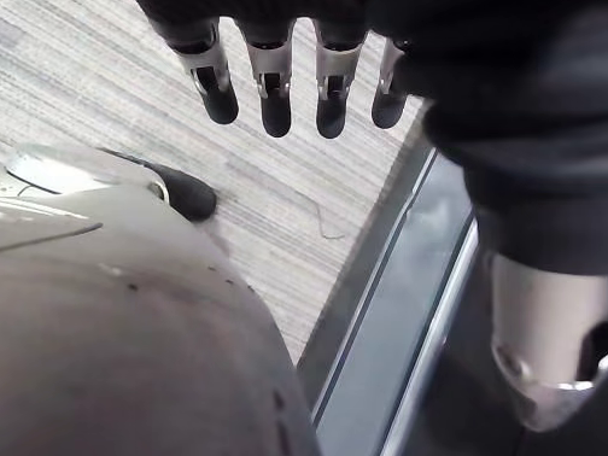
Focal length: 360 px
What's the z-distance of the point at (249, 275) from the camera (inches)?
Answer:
23.9 in
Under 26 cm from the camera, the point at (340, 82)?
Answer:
yes
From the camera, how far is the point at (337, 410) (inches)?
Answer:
19.6 in
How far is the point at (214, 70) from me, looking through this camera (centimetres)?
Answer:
14.3 cm
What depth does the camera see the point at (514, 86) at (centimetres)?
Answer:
5.2 cm
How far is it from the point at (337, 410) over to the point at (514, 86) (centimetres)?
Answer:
51.9 cm
